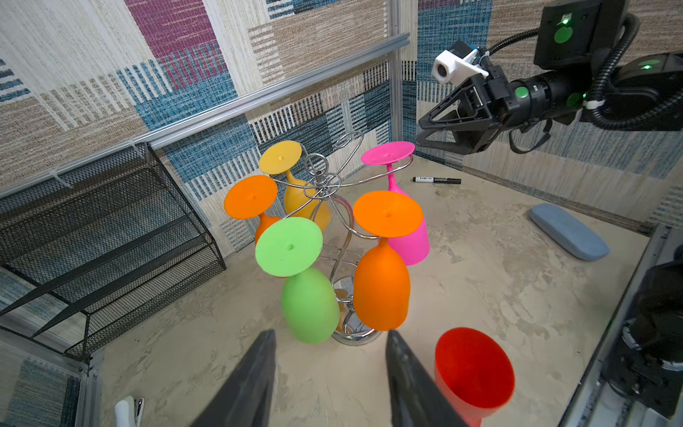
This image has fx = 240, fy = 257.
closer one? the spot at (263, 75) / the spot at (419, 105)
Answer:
spot at (263, 75)
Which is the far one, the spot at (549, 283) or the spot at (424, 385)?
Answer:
spot at (549, 283)
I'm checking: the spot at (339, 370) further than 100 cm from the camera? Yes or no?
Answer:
no
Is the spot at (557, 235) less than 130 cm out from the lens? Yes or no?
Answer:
yes
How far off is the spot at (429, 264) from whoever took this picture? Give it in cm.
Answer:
58.3
